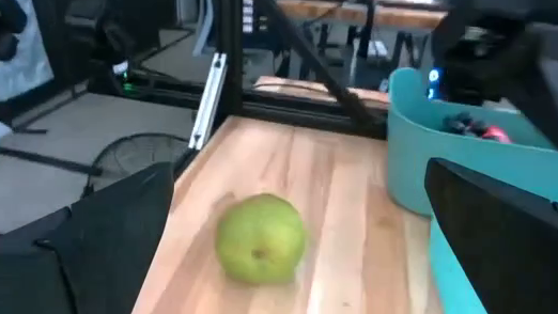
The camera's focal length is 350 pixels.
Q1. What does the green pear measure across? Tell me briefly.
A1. I'd estimate 77 mm.

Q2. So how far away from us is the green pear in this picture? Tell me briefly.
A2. I'd estimate 286 mm.

